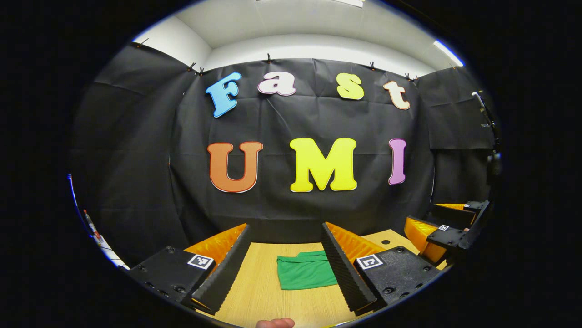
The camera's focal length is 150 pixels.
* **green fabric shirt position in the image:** (303, 272)
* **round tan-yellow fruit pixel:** Round tan-yellow fruit not found
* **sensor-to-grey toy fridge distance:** Grey toy fridge not found
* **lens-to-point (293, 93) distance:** 0.694 m
